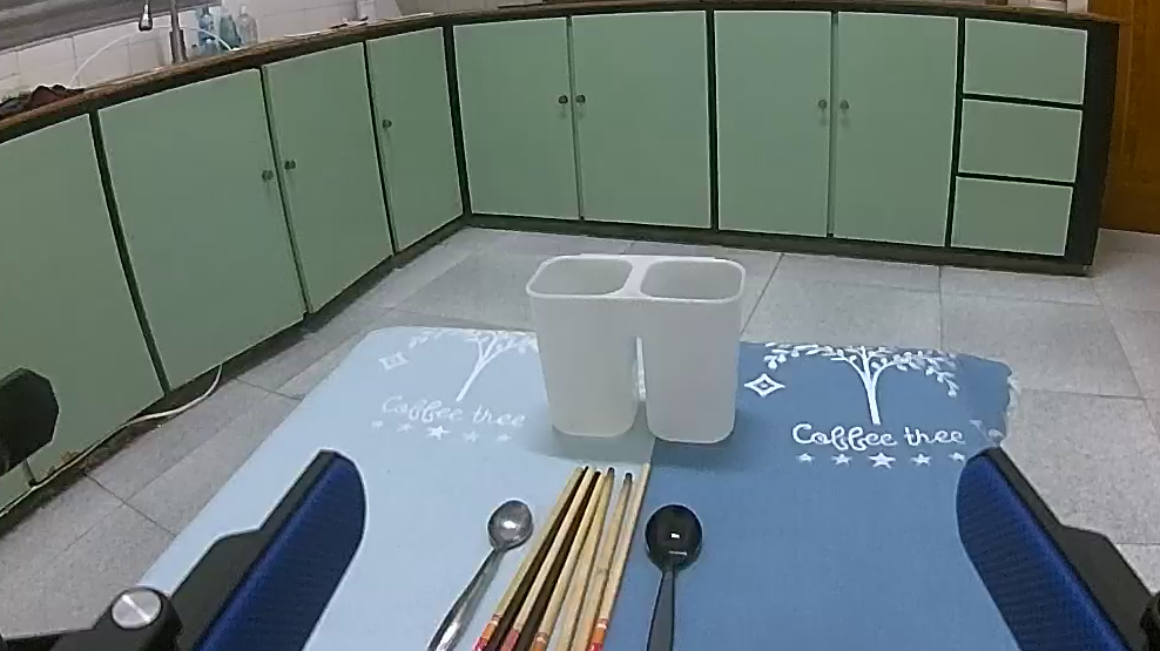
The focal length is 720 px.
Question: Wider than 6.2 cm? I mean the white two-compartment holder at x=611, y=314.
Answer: Yep

